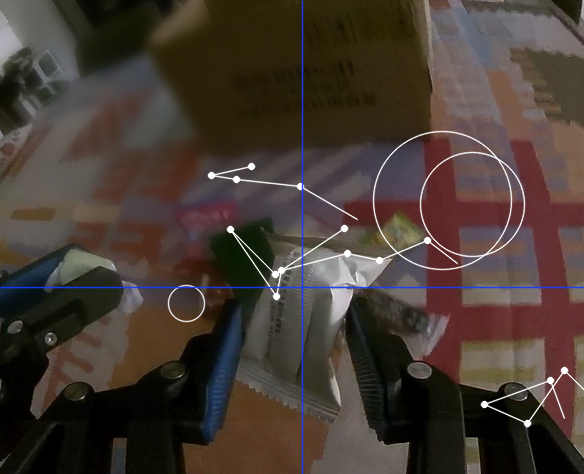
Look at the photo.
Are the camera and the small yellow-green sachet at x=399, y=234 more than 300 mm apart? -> No.
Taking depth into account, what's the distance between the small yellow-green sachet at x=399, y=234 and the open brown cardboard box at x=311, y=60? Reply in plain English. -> Straight-line distance, the small yellow-green sachet at x=399, y=234 to the open brown cardboard box at x=311, y=60: 146 mm.
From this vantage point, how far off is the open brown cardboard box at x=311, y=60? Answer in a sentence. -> The image puts the open brown cardboard box at x=311, y=60 at a depth of 229 mm.
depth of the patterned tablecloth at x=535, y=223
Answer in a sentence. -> From the lens, the patterned tablecloth at x=535, y=223 is about 209 mm away.
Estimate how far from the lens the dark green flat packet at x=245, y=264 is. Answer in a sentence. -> Looking through the camera, the dark green flat packet at x=245, y=264 is about 236 mm away.
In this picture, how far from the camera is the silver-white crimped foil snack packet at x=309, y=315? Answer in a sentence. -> The silver-white crimped foil snack packet at x=309, y=315 appears at a camera distance of 105 mm.
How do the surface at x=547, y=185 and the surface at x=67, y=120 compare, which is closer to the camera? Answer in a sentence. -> Of the surface at x=547, y=185 and the surface at x=67, y=120, the one in front from the camera's view is the surface at x=547, y=185.
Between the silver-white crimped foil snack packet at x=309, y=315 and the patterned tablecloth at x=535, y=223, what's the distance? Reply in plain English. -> Straight-line distance, the silver-white crimped foil snack packet at x=309, y=315 to the patterned tablecloth at x=535, y=223: 212 mm.
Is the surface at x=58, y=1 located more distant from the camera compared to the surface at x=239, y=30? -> Yes.
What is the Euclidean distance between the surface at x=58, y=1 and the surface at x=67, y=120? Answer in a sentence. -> The vector from the surface at x=58, y=1 to the surface at x=67, y=120 has a length of 1413 mm.
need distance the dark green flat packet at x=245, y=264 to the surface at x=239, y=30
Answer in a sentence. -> Between the dark green flat packet at x=245, y=264 and the surface at x=239, y=30, the distance is 174 mm.
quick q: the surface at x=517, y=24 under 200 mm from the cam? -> No.
